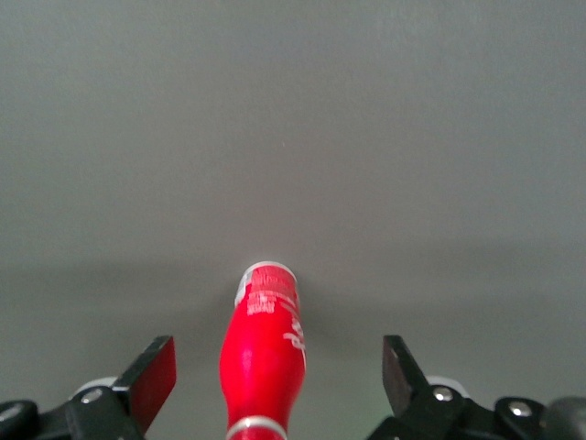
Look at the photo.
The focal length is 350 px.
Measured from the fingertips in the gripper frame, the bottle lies 0.008 metres to the left, 0.020 metres down and 0.026 metres forward.
